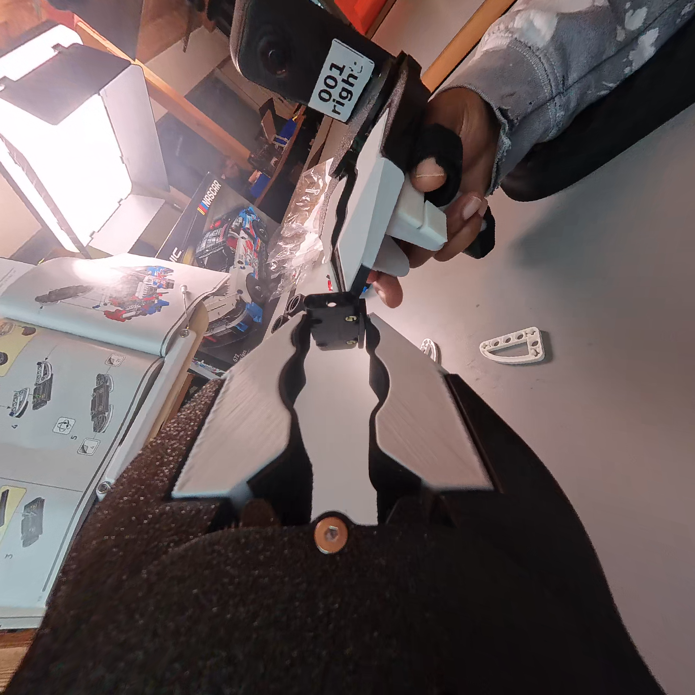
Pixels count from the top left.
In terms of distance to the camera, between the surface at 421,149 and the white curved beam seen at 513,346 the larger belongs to the white curved beam seen at 513,346.
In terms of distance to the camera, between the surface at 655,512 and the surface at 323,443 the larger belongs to the surface at 323,443.
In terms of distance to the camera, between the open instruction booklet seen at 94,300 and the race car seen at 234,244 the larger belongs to the race car.
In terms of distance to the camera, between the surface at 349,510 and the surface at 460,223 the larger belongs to the surface at 349,510.
